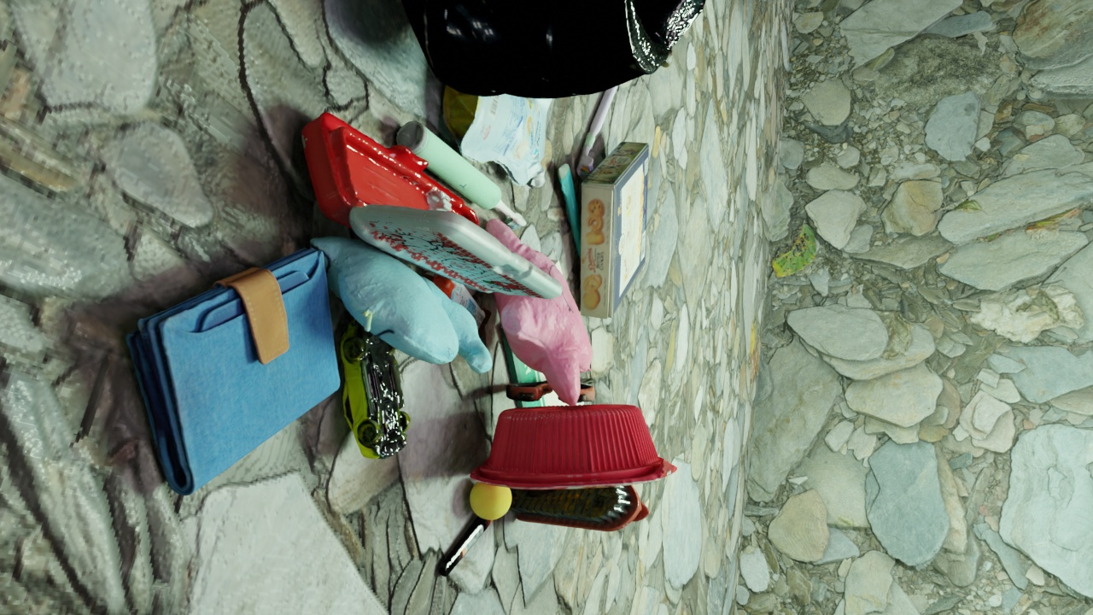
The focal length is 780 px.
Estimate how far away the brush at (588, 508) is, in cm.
82.9
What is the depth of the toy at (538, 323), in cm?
76.5
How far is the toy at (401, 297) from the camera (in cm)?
55.8
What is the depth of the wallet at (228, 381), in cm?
45.7
